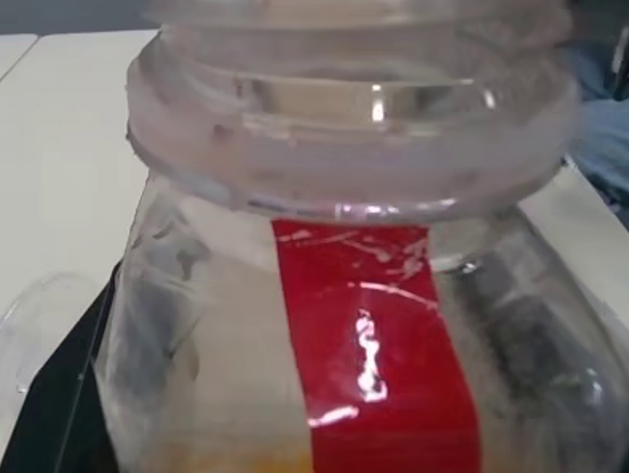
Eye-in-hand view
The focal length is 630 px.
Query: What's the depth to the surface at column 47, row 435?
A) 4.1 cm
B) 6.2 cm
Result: B)
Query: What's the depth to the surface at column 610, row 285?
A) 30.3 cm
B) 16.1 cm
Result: A)
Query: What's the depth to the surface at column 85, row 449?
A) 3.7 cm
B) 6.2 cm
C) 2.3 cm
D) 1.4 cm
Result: B)
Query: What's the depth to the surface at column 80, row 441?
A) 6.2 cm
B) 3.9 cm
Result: A)
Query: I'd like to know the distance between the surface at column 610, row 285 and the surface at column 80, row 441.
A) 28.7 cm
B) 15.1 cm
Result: A)
